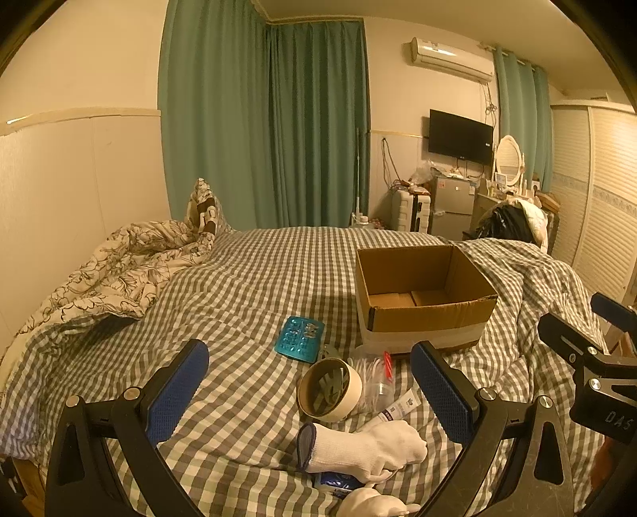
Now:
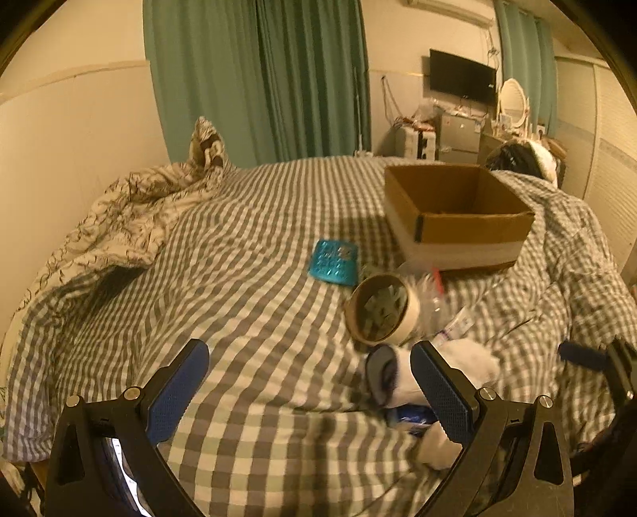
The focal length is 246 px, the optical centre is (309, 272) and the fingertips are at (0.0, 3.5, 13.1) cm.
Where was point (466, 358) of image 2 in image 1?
[391, 441]
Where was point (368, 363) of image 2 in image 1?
[300, 435]
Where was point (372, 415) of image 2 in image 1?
[296, 475]
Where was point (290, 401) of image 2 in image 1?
[226, 454]
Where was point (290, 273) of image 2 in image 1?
[254, 349]
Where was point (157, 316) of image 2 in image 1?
[141, 369]
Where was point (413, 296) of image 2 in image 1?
[356, 381]
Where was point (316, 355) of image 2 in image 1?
[258, 423]
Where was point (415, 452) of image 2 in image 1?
[335, 510]
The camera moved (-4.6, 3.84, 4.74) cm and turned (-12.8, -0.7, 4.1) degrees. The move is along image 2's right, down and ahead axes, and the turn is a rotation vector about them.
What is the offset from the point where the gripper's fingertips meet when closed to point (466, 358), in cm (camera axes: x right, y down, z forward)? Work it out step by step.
In image 1: (391, 441)
Lens distortion: too large to triangulate
Depth by eye ≈ 17.6 cm
Right of the camera ≈ 14.1 cm
Down from the camera ≈ 7.7 cm
Offset = (right, down, depth) − fingertips = (14.1, 7.7, 17.6) − (0.0, 3.5, 13.1) = (14.1, 4.2, 4.5) cm
If I closed now, would that point be between the fingertips? no
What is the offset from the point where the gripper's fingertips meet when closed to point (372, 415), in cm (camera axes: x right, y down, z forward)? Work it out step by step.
In image 1: (296, 475)
Lens distortion: too large to triangulate
Depth by eye ≈ 16.4 cm
Right of the camera ≈ 5.0 cm
Down from the camera ≈ 11.2 cm
Offset = (right, down, depth) − fingertips = (5.0, 11.2, 16.4) − (0.0, 3.5, 13.1) = (5.0, 7.7, 3.3) cm
If I closed now, would that point be between the fingertips? no
